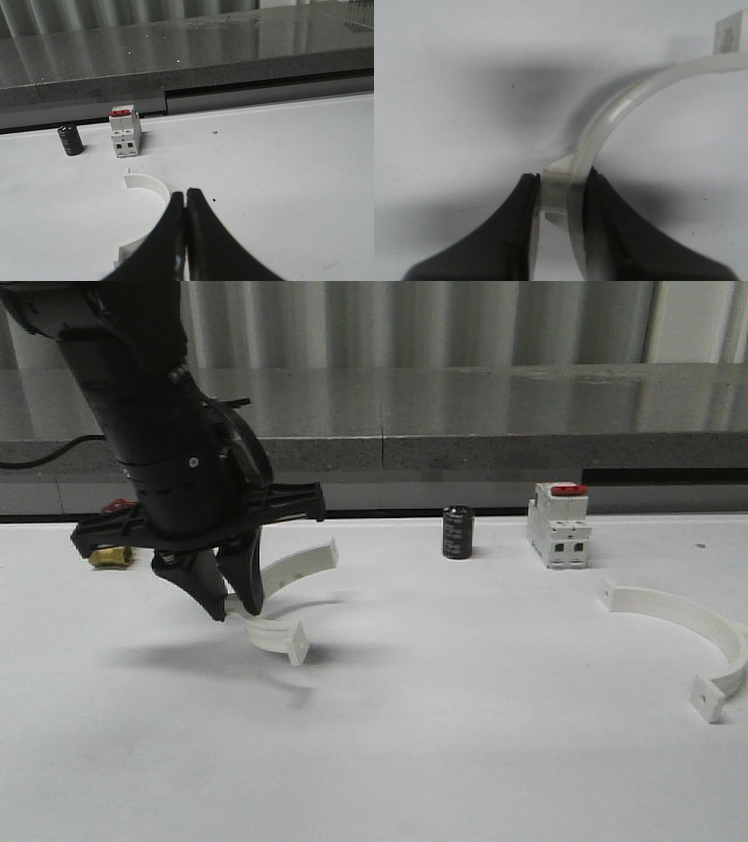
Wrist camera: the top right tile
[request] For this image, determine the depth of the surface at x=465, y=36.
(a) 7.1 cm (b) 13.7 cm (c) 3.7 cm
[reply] (b)
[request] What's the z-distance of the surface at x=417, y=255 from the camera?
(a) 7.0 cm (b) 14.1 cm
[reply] (b)
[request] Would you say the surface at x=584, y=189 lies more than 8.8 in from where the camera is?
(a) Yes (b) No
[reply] (b)
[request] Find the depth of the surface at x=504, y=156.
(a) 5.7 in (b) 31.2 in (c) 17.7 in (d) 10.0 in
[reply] (a)
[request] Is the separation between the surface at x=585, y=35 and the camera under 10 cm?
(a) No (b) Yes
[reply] (a)
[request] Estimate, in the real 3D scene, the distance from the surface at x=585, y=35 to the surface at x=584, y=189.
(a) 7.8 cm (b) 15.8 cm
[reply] (a)
